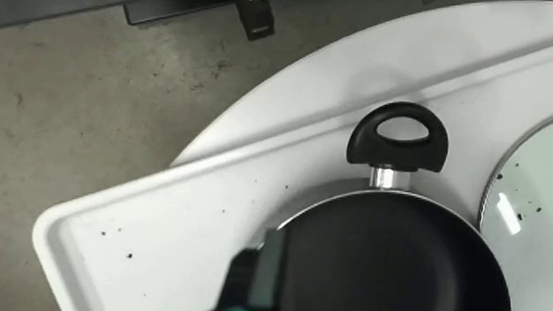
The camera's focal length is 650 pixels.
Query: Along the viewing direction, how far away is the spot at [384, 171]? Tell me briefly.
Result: The spot at [384, 171] sits 55.4 centimetres from the camera.
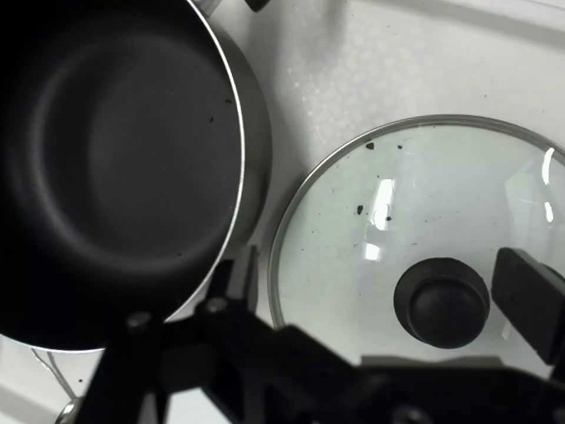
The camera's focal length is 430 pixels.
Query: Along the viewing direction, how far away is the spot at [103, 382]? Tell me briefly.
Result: The spot at [103, 382] sits 8.8 centimetres from the camera.
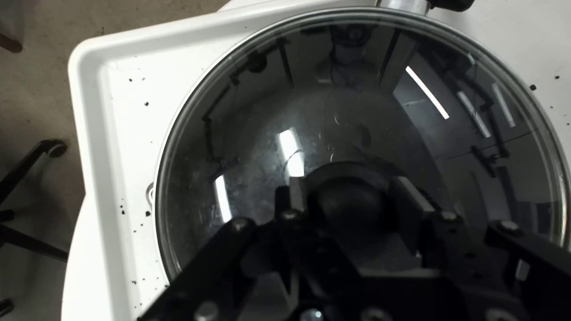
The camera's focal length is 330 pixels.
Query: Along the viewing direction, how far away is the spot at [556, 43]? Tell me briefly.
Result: The spot at [556, 43] sits 28.5 centimetres from the camera.
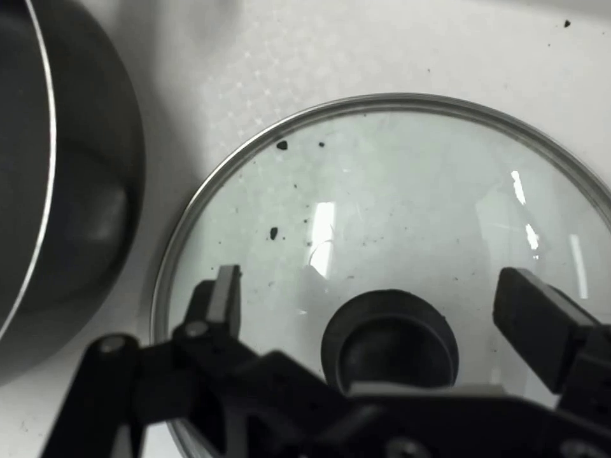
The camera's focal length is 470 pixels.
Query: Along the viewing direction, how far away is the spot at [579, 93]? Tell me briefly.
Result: The spot at [579, 93] sits 23.6 centimetres from the camera.
